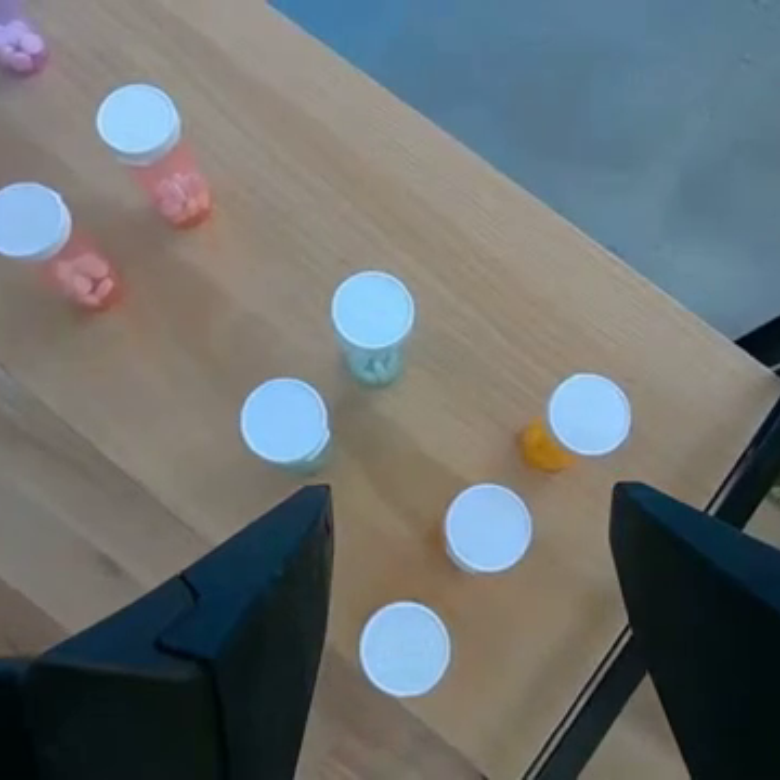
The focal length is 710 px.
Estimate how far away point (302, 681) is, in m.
0.09
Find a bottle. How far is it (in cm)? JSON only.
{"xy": [135, 120], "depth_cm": 23.4}
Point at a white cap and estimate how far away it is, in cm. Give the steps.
Pixel: (406, 642)
Edges: (405, 603), (405, 696)
Size in the image = 696 - 603 = 93 px
True size ≈ 2.6 cm
Distance from the camera = focal length × true size / size in the image = 710 × 2.6 / 93 = 19.8 cm
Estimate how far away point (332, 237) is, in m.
0.29
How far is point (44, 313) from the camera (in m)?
0.28
